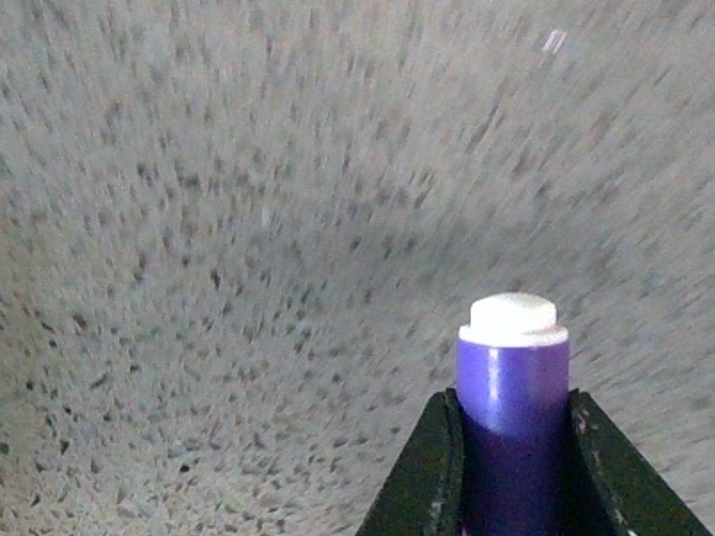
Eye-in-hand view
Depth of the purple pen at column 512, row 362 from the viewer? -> roughly 8.6 centimetres
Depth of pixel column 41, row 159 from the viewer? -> roughly 14.6 centimetres
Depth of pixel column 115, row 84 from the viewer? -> roughly 14.7 centimetres
